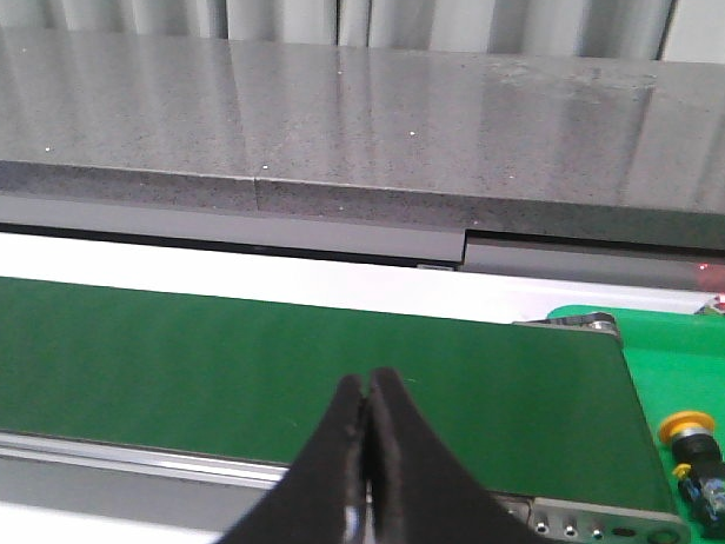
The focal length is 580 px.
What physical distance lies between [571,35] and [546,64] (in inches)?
4.50

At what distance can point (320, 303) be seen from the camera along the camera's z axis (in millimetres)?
577

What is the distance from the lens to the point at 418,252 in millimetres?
629

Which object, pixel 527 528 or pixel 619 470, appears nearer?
pixel 527 528

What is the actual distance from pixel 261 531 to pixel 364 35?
46.49 inches

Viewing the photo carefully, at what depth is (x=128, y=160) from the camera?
62.4cm

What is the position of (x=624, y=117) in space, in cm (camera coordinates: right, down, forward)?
(35.3, -20.9, 78.2)

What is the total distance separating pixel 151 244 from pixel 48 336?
262 mm

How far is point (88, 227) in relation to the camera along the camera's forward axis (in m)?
0.669

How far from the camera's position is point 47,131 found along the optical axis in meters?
0.689

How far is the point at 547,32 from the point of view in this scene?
1.114m

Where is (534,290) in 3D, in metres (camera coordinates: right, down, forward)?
(0.178, 0.019, 0.600)

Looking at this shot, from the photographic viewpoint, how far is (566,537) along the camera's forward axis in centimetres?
31.7

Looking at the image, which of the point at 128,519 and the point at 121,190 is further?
the point at 121,190

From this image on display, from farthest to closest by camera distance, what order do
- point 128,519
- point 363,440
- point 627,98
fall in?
point 627,98
point 128,519
point 363,440

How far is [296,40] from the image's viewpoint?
3.815 feet

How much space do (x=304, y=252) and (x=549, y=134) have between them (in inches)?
13.31

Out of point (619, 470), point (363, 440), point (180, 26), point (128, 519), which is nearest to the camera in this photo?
point (363, 440)

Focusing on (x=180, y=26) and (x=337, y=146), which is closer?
(x=337, y=146)

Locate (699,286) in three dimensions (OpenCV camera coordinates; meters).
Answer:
(0.347, 0.015, 0.603)

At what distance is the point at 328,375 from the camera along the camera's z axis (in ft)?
1.285

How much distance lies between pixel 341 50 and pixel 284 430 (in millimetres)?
897

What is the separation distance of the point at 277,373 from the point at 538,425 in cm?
17.0
